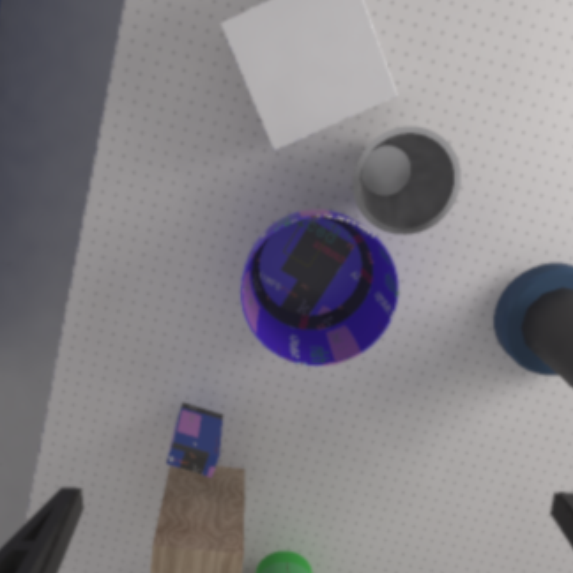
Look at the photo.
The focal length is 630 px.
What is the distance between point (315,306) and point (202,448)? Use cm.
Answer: 14.1 centimetres
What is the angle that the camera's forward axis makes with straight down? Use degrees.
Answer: 17°
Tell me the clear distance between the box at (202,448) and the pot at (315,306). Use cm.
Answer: 9.4 centimetres
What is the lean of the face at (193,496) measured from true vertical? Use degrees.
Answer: 0°
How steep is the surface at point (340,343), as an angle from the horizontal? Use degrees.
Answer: 84°
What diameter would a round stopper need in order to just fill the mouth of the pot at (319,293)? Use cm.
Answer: 10.5 centimetres
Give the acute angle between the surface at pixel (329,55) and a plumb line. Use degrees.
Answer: 90°
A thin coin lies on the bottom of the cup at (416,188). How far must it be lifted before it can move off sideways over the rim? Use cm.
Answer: 6.6 centimetres
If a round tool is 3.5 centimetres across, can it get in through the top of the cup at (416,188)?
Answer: yes
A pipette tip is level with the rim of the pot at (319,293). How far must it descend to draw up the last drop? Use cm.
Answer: 7.0 centimetres
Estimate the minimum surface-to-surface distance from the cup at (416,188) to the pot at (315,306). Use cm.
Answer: 0.4 centimetres
